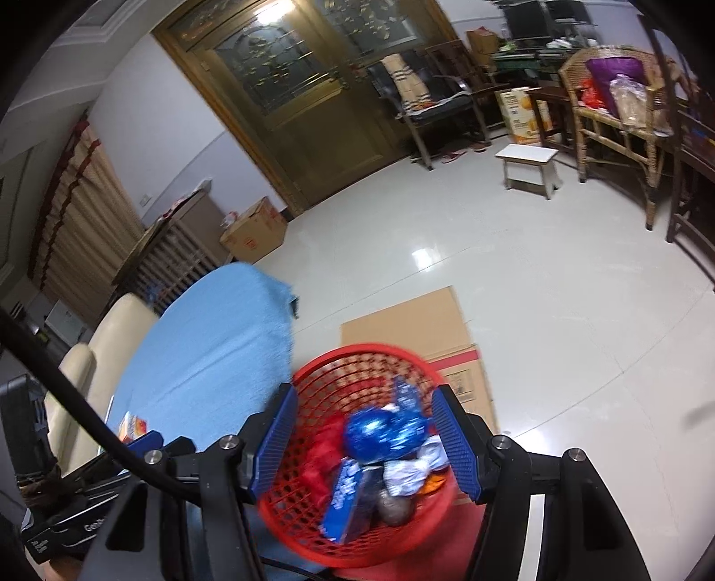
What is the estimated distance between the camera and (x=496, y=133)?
1.76 metres

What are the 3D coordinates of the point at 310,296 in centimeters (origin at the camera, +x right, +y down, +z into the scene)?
(-28.8, -10.0, 153.5)

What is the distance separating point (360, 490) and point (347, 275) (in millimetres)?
1295

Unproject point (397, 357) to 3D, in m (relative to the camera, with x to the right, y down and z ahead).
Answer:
(0.038, 0.047, 0.292)

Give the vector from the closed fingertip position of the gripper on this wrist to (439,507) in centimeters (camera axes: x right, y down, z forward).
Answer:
(6.2, 12.1, 4.7)

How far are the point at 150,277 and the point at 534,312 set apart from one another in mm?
2775

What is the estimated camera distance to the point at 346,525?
221 millimetres

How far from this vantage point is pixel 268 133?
1.97 meters

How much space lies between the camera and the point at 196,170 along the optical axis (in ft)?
6.57

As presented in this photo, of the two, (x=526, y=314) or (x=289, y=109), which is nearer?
(x=526, y=314)

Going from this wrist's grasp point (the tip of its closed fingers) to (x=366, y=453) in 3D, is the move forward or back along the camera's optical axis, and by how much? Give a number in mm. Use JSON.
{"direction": "forward", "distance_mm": 139}

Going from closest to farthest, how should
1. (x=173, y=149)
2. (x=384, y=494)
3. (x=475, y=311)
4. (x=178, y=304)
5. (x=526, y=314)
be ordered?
(x=384, y=494)
(x=178, y=304)
(x=526, y=314)
(x=475, y=311)
(x=173, y=149)

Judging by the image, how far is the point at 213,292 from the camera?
0.58 metres

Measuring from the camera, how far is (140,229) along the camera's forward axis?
2.19m

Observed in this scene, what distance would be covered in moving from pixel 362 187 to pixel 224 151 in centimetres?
134.0

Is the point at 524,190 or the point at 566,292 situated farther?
the point at 524,190

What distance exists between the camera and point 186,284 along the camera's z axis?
2.08m

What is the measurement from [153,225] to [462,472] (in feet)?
8.57

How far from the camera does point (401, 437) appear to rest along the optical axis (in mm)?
270

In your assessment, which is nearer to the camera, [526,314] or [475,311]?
[526,314]

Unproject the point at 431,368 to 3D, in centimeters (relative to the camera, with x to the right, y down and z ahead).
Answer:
(6.8, 5.3, 26.0)

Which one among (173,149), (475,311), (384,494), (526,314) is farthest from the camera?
(173,149)

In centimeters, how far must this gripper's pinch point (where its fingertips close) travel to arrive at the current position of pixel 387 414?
18.4

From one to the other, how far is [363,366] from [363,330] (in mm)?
177

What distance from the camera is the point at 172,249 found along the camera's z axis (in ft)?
6.02

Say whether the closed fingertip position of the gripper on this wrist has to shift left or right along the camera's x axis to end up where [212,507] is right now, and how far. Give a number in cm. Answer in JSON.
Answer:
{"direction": "left", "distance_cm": 3.9}

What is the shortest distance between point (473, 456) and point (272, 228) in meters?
2.42
